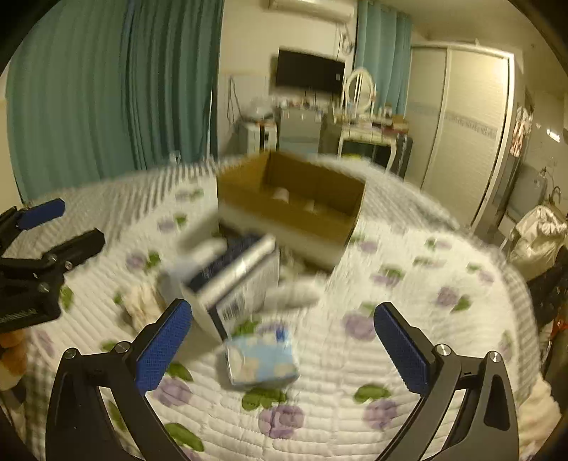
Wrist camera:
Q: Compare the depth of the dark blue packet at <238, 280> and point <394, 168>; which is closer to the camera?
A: dark blue packet at <238, 280>
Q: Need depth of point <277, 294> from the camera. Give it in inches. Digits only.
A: 10.2
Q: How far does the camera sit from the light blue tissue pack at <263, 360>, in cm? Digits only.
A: 19.5
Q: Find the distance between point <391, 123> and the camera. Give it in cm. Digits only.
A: 193.3
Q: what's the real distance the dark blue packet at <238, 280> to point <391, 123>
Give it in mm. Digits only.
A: 2468
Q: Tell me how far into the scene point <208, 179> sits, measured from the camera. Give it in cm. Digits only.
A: 51.8
